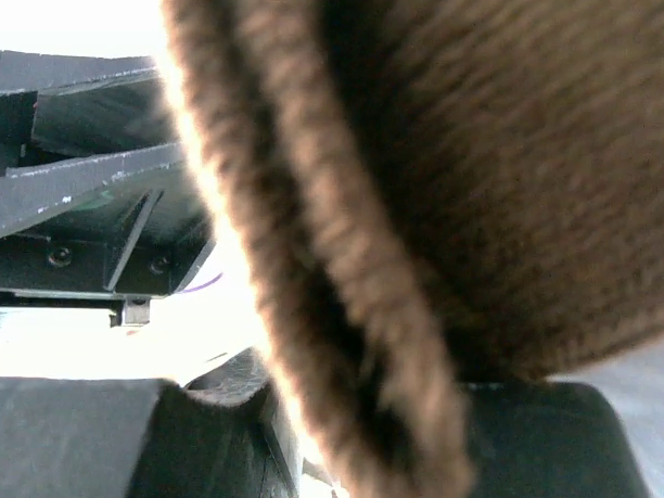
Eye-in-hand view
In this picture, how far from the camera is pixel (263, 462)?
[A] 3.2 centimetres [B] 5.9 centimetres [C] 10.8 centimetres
[B]
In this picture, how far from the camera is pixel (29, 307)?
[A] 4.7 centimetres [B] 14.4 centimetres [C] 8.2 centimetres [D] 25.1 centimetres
[B]
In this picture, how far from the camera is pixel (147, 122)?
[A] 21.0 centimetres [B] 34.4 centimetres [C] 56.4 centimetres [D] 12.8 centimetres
[D]
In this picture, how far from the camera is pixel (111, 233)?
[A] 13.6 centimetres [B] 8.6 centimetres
[A]
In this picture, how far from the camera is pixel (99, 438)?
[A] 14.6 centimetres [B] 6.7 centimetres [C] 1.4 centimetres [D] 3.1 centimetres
[D]
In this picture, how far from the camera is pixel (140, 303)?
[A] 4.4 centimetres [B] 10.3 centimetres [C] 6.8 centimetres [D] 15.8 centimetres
[D]
